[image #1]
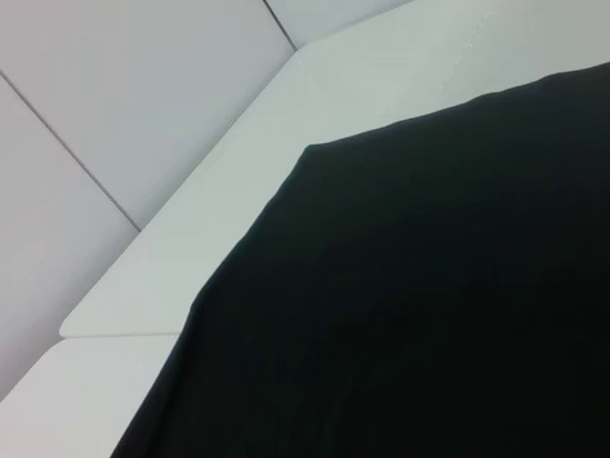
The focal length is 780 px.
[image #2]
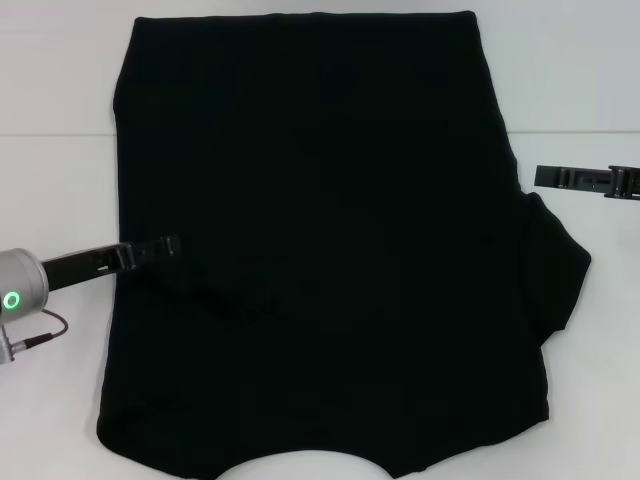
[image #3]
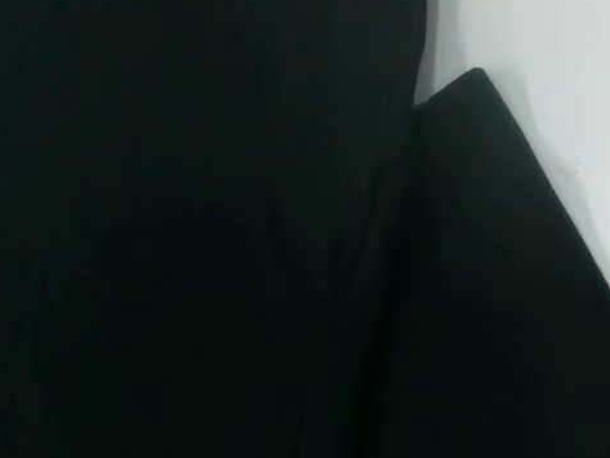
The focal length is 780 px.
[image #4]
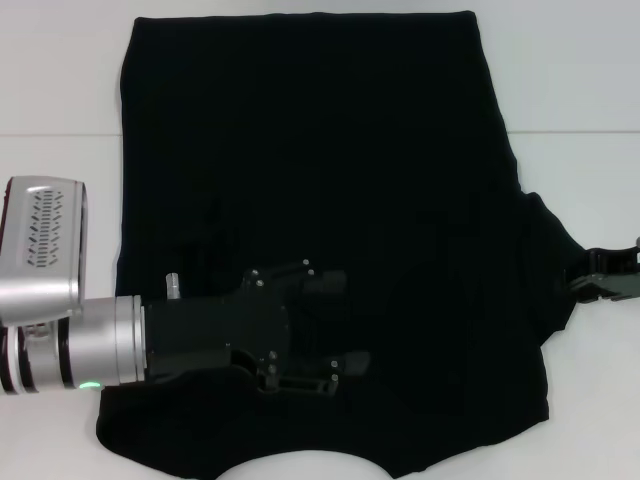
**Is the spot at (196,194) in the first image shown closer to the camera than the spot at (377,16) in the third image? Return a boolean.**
False

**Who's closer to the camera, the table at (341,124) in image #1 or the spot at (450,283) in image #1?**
The spot at (450,283) in image #1.

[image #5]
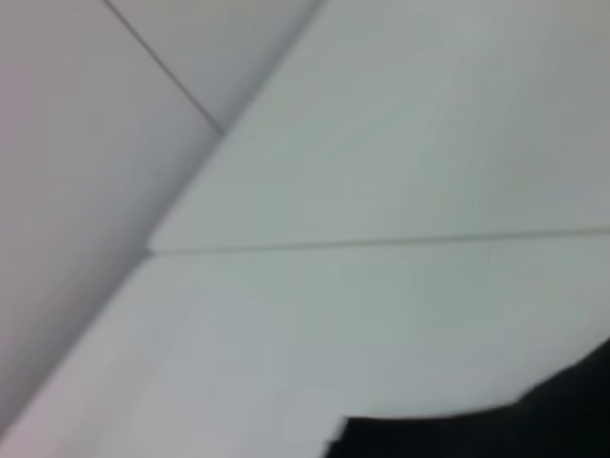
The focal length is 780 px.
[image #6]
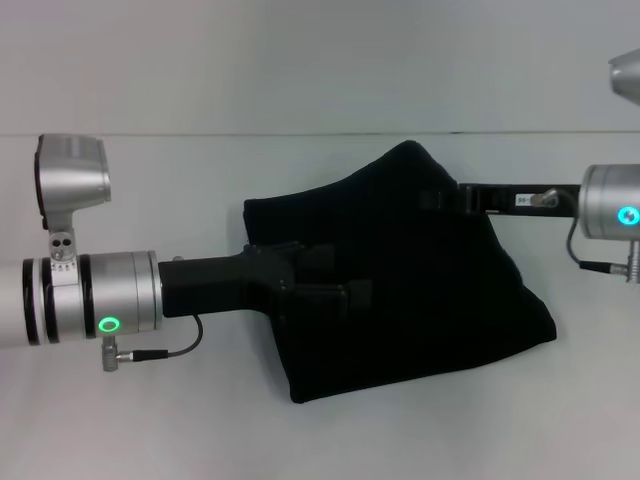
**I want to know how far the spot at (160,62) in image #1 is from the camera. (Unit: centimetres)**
102.6 centimetres.

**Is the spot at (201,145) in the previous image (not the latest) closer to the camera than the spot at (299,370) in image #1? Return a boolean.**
False

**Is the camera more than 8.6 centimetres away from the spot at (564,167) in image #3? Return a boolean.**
True

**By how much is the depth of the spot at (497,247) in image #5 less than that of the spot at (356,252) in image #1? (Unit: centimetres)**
16.7 centimetres.

